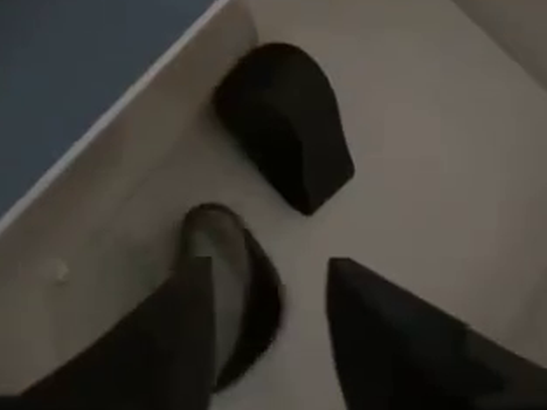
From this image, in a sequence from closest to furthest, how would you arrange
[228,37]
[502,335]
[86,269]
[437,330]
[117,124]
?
1. [437,330]
2. [117,124]
3. [228,37]
4. [86,269]
5. [502,335]

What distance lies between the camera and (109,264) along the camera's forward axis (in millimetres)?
167

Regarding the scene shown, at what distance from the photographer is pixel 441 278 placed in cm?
19.8

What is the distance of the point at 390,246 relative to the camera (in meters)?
0.194

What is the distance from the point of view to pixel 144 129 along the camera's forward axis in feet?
0.439

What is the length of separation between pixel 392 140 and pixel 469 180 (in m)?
0.031

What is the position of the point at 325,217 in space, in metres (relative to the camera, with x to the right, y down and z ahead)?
(0.017, 0.004, 0.188)

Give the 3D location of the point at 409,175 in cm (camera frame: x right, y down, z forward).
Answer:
(4.6, -1.0, 19.9)

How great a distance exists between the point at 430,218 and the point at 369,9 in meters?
0.076

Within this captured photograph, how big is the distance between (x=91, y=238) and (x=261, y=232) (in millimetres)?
53

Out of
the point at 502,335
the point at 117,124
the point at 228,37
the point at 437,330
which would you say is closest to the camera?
the point at 437,330

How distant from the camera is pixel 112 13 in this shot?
179 millimetres

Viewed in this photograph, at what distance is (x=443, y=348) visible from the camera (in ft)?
0.234

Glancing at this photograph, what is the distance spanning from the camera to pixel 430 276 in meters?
0.197

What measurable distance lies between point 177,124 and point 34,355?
7.8 cm

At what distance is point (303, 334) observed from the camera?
0.182m

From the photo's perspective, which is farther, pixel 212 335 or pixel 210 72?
pixel 210 72

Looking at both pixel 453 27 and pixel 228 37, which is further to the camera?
pixel 453 27

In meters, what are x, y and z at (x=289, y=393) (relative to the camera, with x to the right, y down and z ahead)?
(0.004, 0.058, 0.179)

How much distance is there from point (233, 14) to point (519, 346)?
141mm

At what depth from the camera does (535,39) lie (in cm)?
20.3
